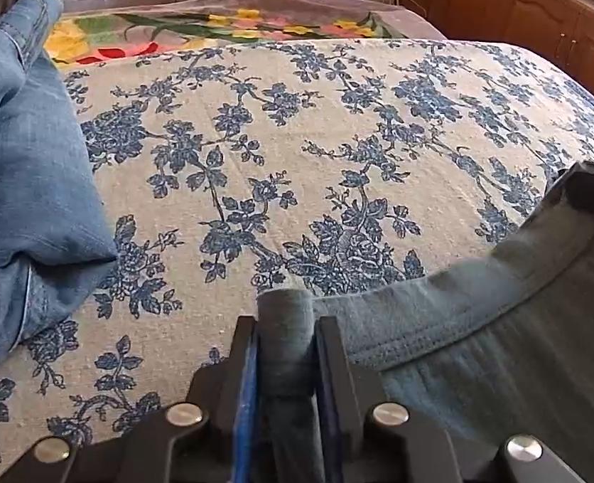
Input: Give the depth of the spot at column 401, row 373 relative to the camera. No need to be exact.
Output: 14 cm
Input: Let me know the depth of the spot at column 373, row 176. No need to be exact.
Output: 24 cm
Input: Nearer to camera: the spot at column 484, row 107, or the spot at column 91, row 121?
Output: The spot at column 91, row 121
